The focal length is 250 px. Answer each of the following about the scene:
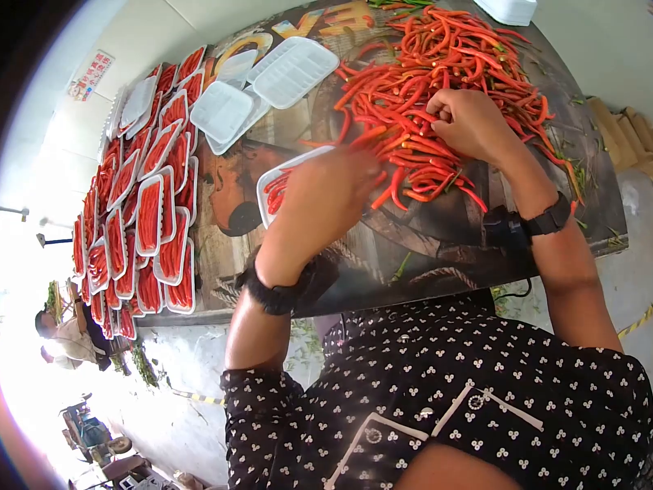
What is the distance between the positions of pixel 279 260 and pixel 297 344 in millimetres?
983

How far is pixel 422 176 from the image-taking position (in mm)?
298

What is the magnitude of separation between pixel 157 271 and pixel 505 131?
1.837ft

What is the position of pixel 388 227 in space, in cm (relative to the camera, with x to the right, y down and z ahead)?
(8.0, -2.4, 31.8)

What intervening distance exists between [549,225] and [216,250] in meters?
0.47

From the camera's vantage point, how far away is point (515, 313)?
2.749ft

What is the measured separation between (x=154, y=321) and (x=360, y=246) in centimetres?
49.2

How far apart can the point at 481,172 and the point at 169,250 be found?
0.51 meters

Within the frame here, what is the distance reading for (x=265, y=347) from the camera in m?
0.25

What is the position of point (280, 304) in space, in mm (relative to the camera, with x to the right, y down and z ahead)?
(-45, 55, 233)

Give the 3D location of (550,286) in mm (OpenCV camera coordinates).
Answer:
(264, 47, 208)

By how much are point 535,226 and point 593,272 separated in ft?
0.32

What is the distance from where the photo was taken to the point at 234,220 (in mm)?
386

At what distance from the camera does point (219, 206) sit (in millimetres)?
395

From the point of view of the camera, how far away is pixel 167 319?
0.44 meters

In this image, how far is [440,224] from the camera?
11.76 inches

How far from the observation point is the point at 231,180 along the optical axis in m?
0.39

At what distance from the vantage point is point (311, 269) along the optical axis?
0.26m
